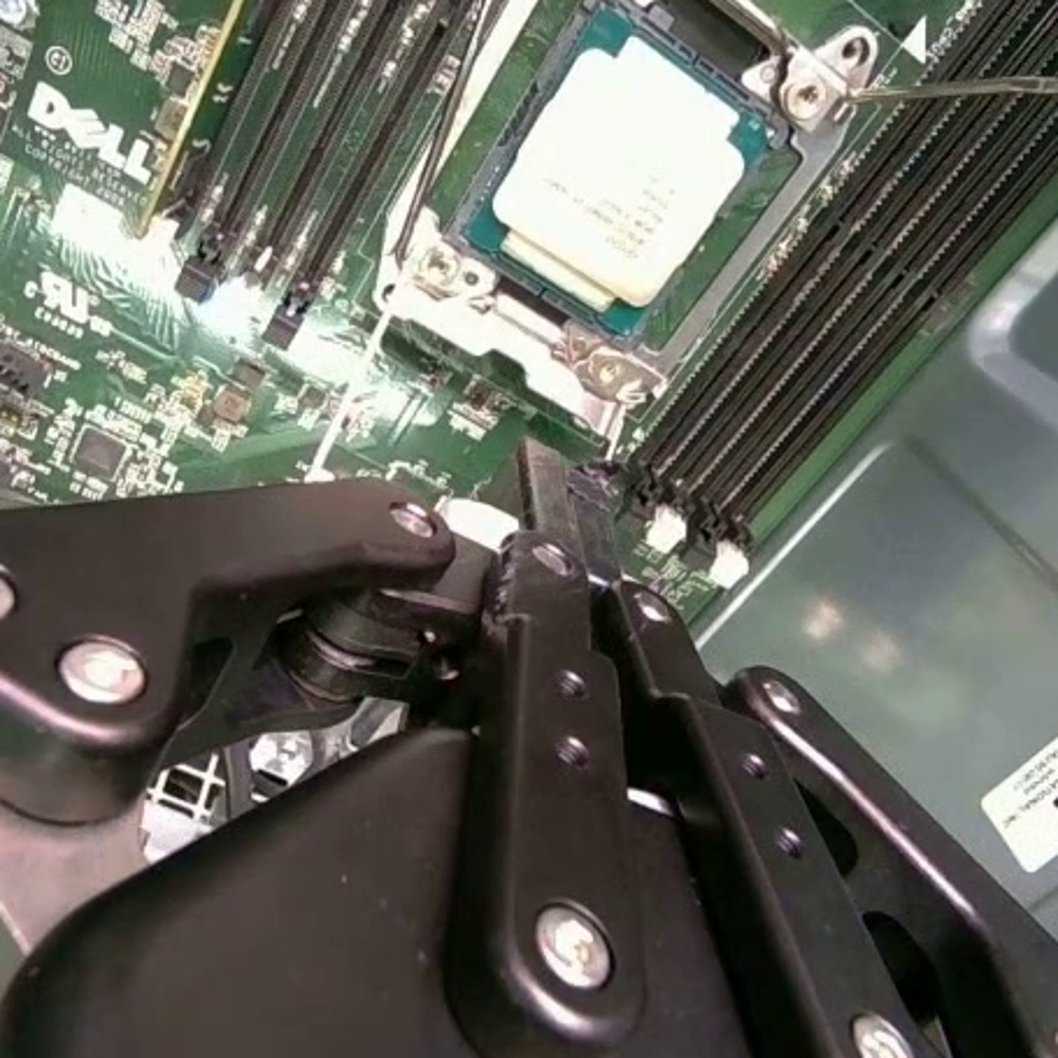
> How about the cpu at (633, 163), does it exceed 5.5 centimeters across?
Nope
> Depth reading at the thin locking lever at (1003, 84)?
15 centimeters
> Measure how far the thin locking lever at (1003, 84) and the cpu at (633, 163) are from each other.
7 centimeters
